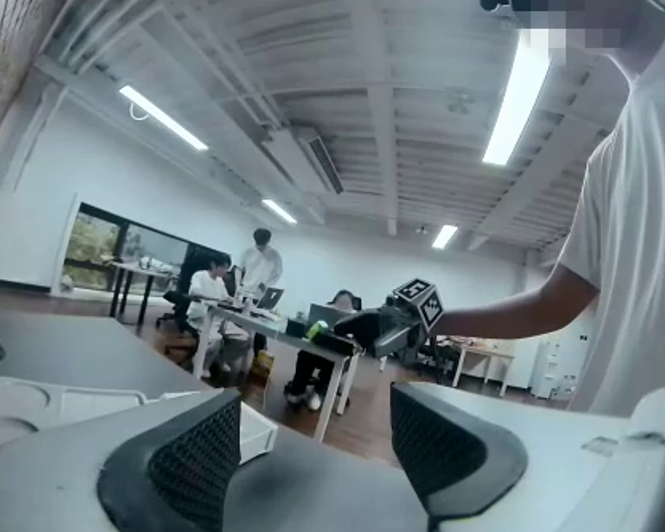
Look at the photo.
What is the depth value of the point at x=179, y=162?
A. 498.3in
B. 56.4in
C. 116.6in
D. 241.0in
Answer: C.
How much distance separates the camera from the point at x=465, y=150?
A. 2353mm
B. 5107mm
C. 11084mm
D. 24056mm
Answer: A.
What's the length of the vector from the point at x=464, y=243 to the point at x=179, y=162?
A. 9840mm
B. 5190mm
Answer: B.
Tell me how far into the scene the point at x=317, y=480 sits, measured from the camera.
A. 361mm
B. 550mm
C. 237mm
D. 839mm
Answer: A.
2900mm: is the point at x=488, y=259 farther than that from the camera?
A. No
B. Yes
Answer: B.
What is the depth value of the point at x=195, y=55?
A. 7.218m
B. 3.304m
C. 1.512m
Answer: C.
